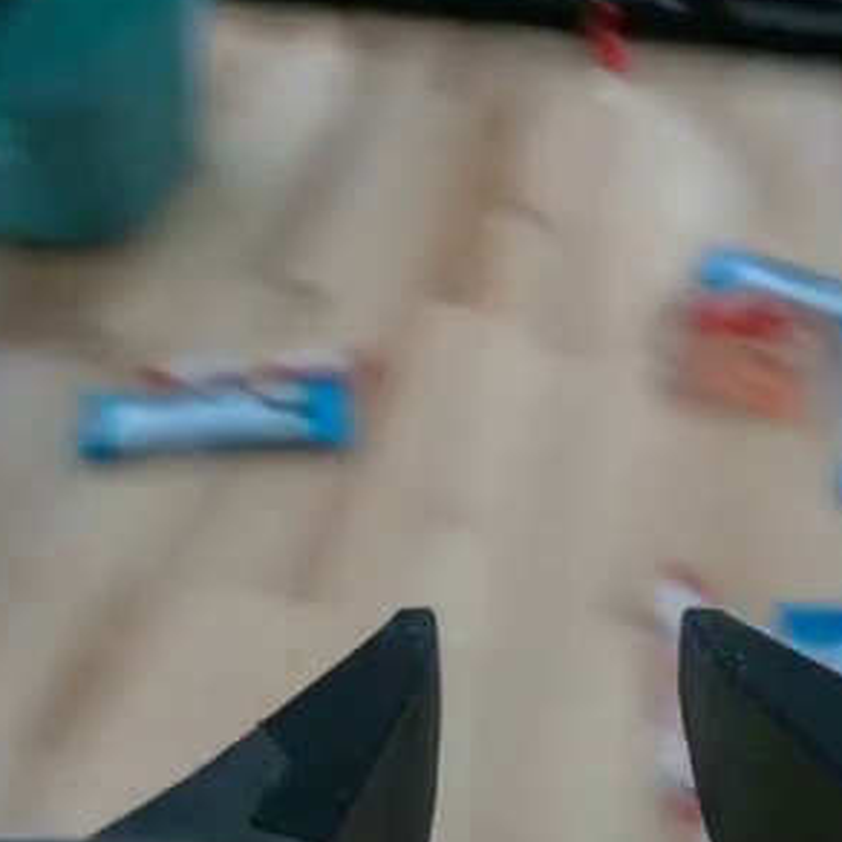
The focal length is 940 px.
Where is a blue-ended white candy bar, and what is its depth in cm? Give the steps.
Position in the image: (292, 413)
Opposite edges: (77, 425), (351, 411)
Size in the image = sqrt((351 - 77)^2 + (425 - 411)^2) = 274 px
Physical size ≈ 9.7 cm
Distance = focal length * physical size / size in the image = 940 * 9.7 / 274 = 33.3 cm
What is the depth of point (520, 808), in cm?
25.0
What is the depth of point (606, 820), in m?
0.248
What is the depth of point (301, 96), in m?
0.518
